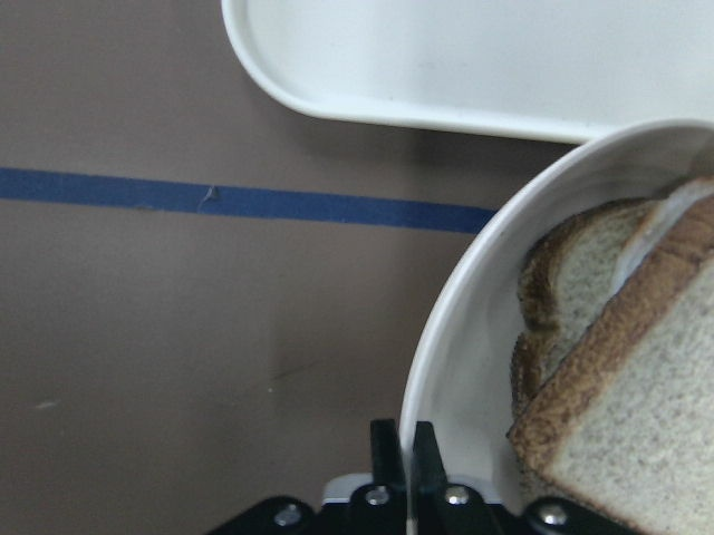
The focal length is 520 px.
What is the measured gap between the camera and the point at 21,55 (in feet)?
0.525

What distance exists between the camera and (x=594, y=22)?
0.612ft

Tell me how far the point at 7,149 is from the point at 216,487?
5.42 inches

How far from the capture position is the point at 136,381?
0.186 meters

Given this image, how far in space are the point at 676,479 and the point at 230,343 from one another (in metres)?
0.151

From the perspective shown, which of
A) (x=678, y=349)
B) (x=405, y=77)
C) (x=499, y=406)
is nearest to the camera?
(x=678, y=349)

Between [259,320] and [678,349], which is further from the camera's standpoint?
[259,320]

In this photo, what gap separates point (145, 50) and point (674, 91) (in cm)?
19.1

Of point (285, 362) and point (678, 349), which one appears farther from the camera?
point (285, 362)

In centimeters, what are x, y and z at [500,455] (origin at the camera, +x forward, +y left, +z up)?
(20.2, -5.2, -7.2)

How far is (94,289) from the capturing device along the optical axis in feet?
0.580

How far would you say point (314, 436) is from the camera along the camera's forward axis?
0.198 metres

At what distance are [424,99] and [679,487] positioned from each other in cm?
15.0

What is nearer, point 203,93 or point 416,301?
point 203,93

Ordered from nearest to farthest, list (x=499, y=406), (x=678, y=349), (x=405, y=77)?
(x=678, y=349), (x=405, y=77), (x=499, y=406)

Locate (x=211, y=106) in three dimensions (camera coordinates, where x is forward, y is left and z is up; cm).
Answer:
(17.2, 5.1, 5.4)

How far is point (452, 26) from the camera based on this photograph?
7.09 inches

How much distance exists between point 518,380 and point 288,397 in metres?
0.085

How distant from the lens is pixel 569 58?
188mm

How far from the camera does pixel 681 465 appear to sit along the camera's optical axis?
159mm

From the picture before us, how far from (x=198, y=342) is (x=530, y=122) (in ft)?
0.474

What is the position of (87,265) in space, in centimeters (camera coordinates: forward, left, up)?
(17.5, 9.4, 0.1)

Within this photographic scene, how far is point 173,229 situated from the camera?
17.7 centimetres
